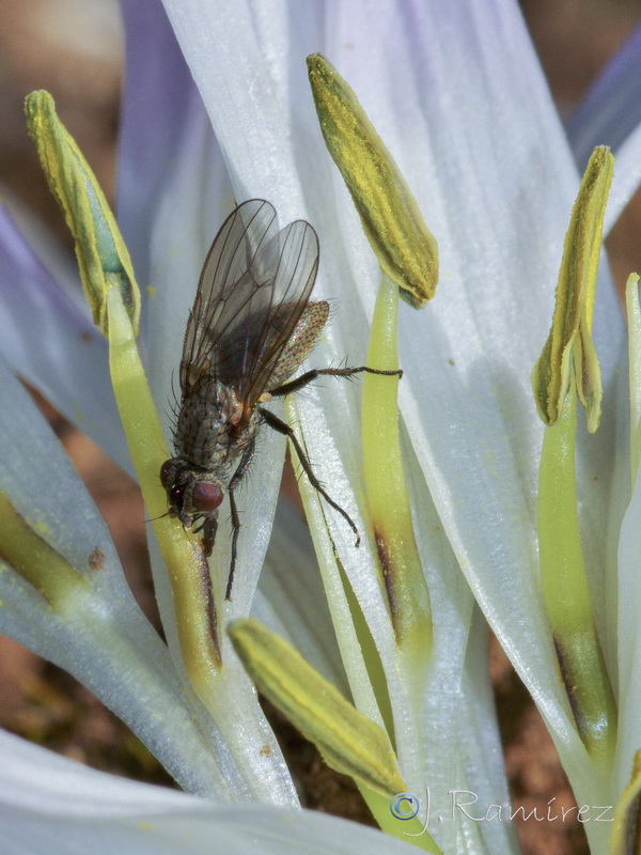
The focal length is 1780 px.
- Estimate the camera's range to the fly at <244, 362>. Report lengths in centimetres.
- About 4.6cm.
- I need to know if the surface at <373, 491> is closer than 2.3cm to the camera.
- No.
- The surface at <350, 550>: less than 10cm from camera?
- Yes.
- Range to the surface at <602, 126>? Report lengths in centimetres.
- About 4.9cm.
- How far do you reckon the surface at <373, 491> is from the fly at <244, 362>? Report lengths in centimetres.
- About 0.5cm.
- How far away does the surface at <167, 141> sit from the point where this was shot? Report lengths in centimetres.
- About 4.7cm.
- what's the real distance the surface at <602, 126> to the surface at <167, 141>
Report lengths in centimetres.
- About 1.2cm.
